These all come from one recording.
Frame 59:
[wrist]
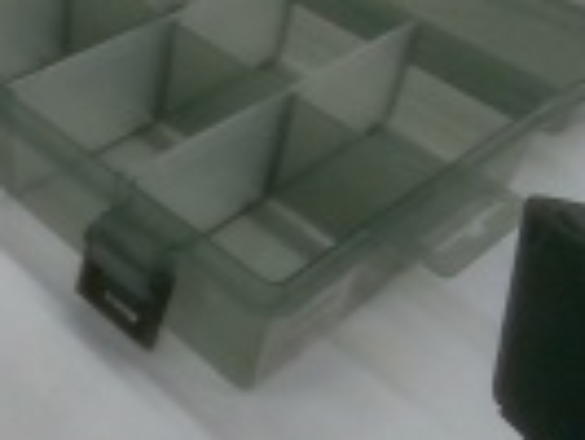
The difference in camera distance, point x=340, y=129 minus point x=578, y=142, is -86 mm.
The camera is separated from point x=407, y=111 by 341 mm.
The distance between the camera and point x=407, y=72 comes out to 332 mm.
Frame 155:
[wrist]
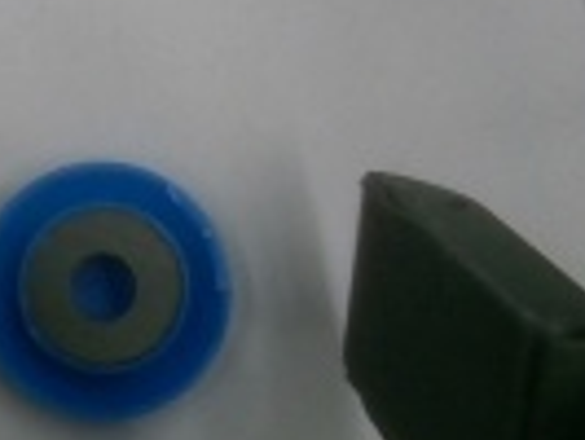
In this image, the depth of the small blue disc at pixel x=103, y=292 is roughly 107 mm.
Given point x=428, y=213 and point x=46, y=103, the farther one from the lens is point x=46, y=103.
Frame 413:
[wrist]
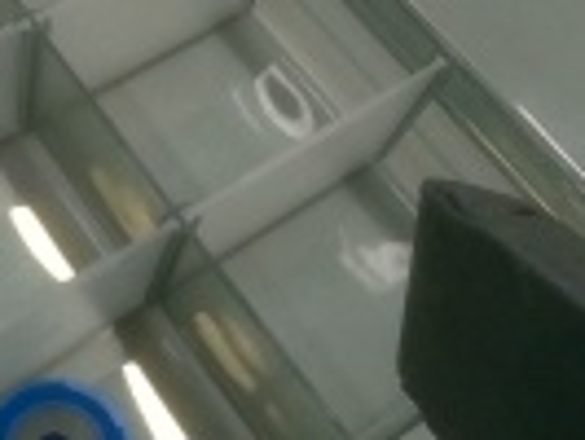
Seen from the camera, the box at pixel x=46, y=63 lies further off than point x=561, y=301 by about 92 mm.
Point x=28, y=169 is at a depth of 203 mm.
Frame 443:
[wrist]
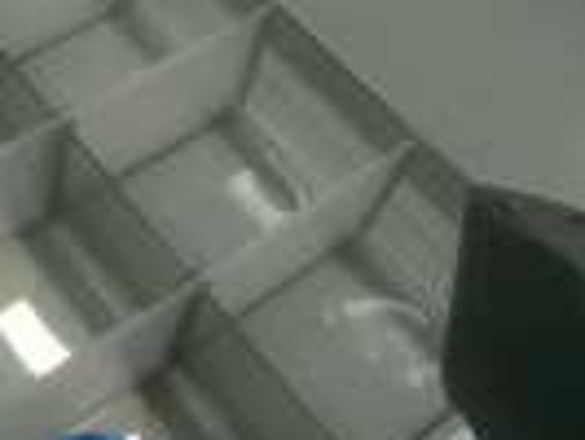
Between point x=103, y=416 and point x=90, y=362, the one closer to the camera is point x=90, y=362.
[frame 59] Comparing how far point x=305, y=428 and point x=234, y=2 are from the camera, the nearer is point x=305, y=428.
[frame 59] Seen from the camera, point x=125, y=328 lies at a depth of 247 mm.
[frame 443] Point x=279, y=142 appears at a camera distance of 267 mm.
